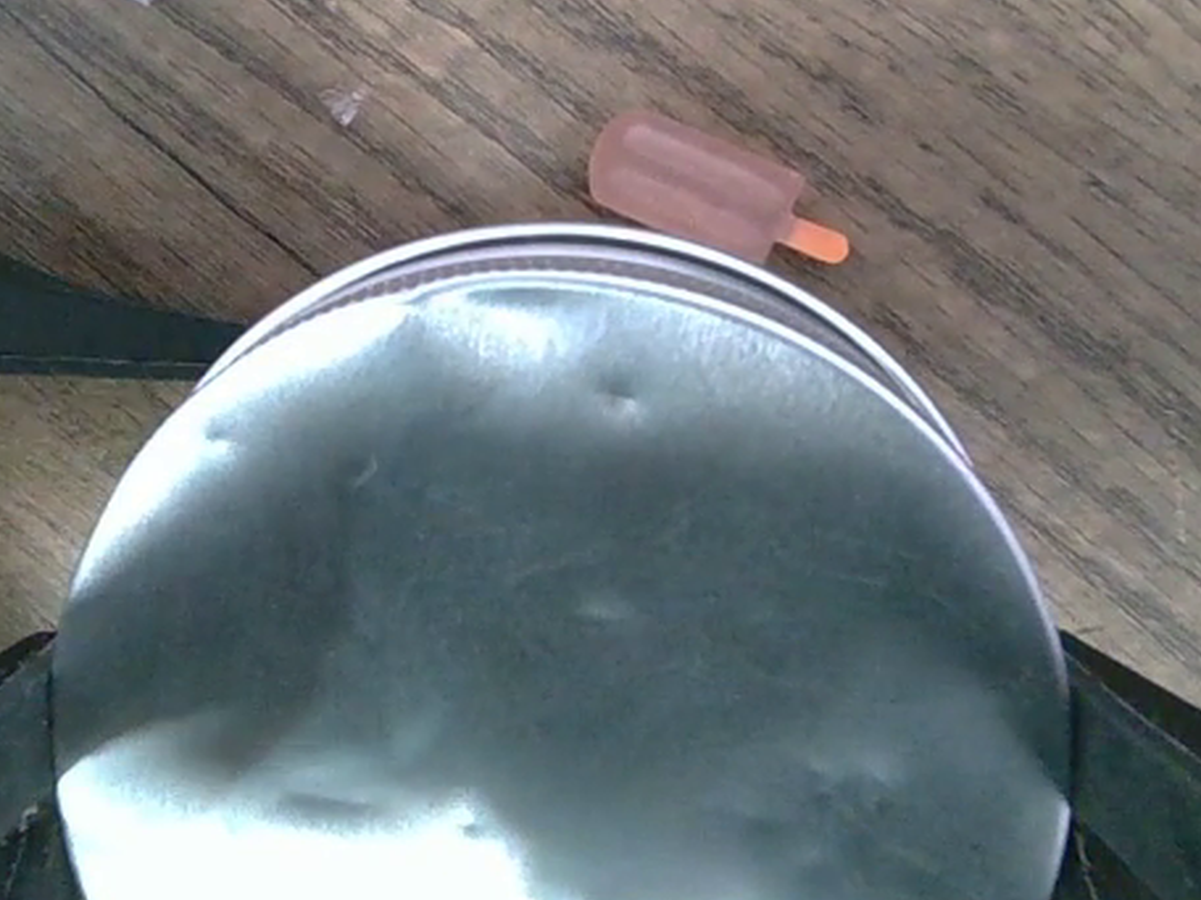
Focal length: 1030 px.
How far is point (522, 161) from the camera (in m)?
0.143
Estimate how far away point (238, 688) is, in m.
0.081
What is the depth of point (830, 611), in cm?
7.7
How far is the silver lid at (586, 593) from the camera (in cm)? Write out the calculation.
Real size: about 7.5 cm
Edges: (72, 593), (1036, 593)
Apparent size = 1036 - 72 = 964 px
Depth = focal length * real size / apparent size = 1030 * 7.5 / 964 = 8.0 cm
